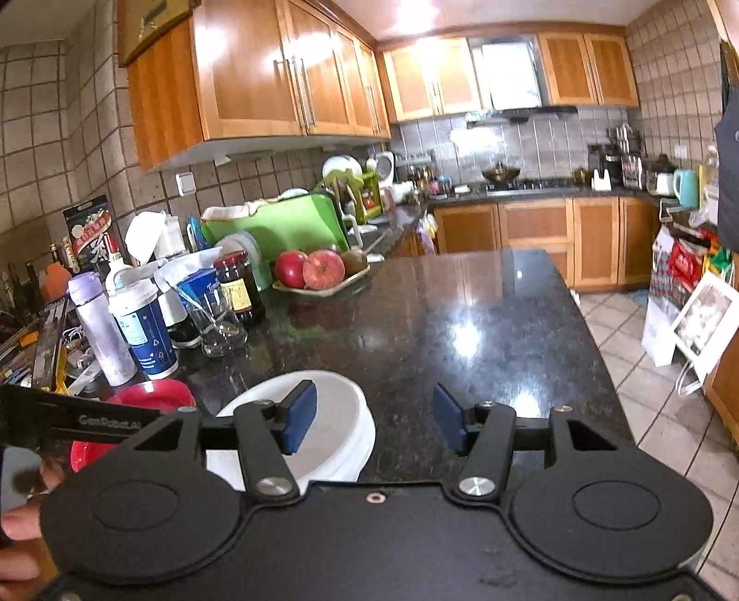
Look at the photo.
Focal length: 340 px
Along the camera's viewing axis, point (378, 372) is 36.8 centimeters out.
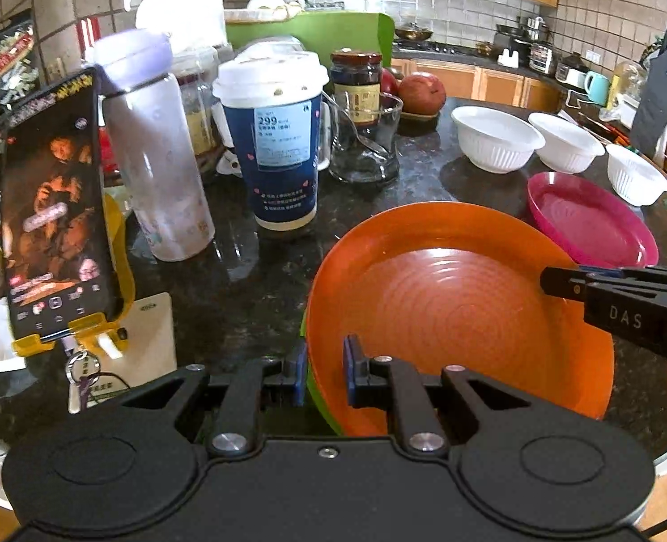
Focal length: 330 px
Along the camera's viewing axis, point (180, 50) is 28.9 centimeters out.
